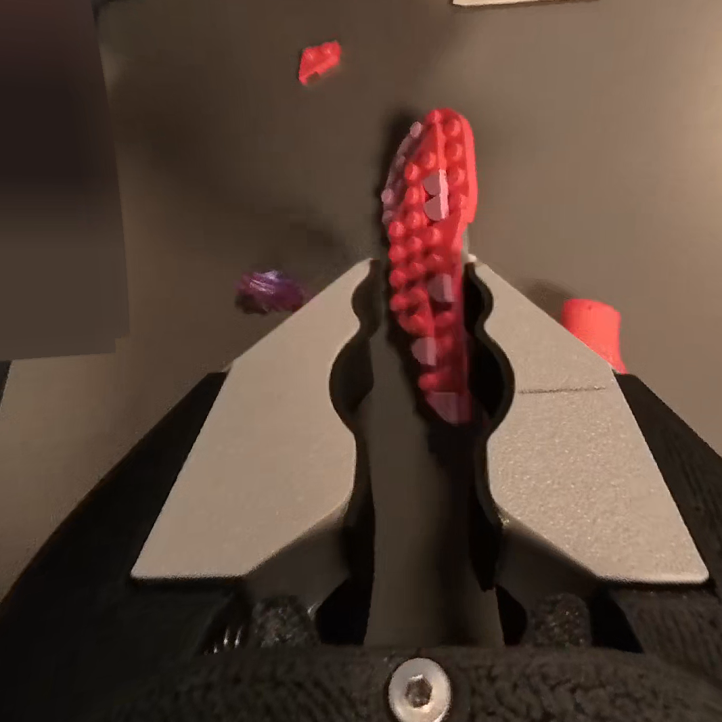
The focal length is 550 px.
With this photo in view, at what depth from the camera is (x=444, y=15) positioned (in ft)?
0.651

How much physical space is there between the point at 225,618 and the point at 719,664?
53 millimetres

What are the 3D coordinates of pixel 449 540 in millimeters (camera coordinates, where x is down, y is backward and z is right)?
(46, -144, 24)

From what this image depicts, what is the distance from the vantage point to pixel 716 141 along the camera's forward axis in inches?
5.57

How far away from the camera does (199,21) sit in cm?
26.1

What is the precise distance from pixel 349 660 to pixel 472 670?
0.012 metres

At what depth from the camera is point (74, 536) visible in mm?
76

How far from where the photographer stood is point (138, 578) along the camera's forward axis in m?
0.070

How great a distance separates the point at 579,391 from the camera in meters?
0.088

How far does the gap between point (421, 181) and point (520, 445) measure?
10.0cm

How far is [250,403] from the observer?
9.3cm

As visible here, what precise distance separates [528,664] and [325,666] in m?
0.019

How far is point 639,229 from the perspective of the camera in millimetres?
144

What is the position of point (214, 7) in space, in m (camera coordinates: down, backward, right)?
(-0.172, -0.260, -0.070)

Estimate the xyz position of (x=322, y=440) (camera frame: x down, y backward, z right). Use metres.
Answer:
(0.011, -0.085, -0.005)

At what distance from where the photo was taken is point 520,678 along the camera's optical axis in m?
0.052
